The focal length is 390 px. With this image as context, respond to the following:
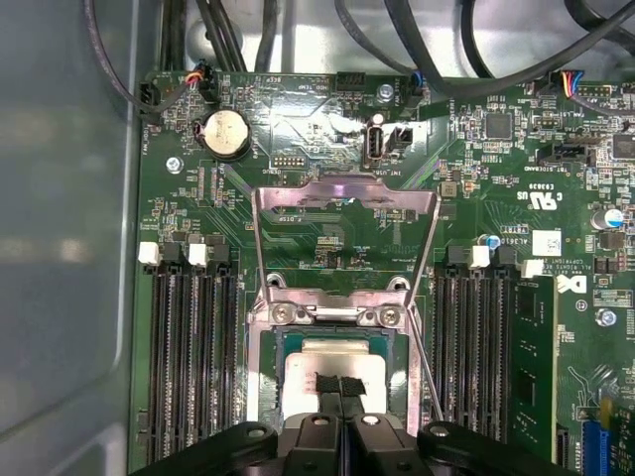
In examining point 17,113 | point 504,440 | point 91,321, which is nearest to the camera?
point 17,113

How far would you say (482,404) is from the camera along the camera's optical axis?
0.564ft

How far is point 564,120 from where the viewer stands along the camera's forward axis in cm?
17.8

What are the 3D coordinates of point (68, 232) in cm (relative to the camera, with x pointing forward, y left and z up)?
(13.3, 8.4, 0.4)

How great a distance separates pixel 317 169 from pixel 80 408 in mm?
133

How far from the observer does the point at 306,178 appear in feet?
0.58

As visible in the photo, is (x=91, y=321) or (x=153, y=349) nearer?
(x=91, y=321)

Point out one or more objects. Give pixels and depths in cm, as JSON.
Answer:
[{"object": "cpu", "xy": [298, 372], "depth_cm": 16.1}, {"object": "motherboard socket", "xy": [271, 315], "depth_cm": 16.9}]

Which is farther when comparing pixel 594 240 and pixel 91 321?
pixel 594 240

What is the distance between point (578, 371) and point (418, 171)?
115 millimetres

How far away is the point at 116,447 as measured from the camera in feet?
0.56

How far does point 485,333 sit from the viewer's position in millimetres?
172

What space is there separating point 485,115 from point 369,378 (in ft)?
0.42

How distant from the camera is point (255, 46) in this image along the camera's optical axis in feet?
0.65

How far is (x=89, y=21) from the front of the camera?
137 millimetres

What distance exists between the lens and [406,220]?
0.582 ft

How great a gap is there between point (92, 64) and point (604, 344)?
24.1cm

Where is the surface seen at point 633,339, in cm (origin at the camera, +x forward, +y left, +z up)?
(17.5, -14.3, -4.3)
